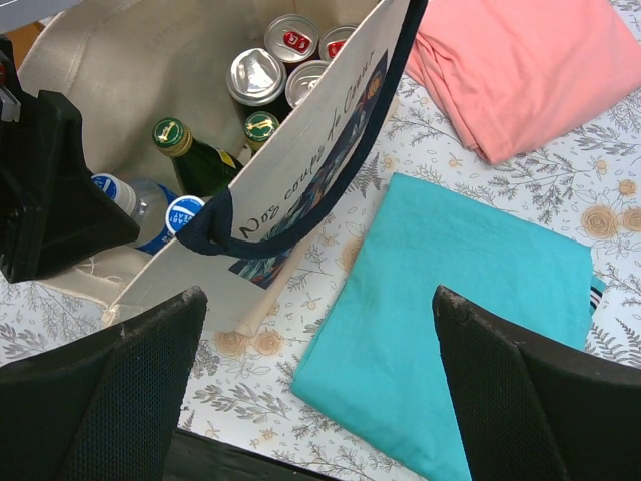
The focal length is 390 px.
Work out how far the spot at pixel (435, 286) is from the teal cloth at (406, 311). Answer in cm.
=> About 4 centimeters apart.
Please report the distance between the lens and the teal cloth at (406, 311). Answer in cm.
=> Roughly 42 centimeters.
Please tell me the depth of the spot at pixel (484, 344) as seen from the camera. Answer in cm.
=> 10 centimeters or so.
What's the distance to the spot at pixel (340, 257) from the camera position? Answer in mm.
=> Looks like 459 millimeters.
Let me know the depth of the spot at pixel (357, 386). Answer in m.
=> 0.40 meters, roughly.
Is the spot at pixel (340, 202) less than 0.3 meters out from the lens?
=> no
